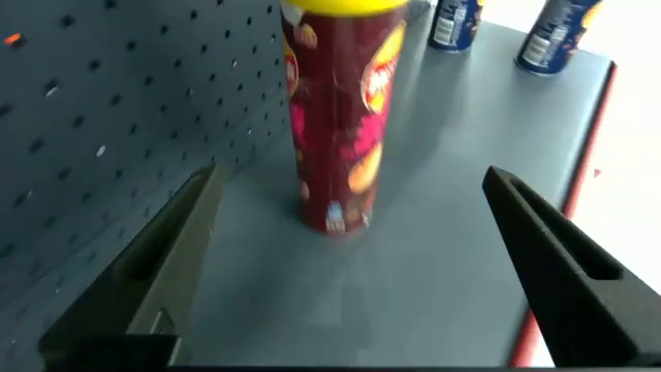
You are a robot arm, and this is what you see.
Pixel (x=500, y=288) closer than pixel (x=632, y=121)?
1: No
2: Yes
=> 2
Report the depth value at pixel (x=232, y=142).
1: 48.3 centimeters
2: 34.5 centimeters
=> 2
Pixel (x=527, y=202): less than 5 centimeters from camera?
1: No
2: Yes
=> 1
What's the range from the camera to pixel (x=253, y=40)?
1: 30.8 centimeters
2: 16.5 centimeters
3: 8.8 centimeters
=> 1
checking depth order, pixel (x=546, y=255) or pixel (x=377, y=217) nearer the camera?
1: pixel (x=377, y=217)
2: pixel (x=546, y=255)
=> 2
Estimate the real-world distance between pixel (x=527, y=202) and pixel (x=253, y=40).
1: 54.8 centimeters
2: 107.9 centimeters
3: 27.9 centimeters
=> 3
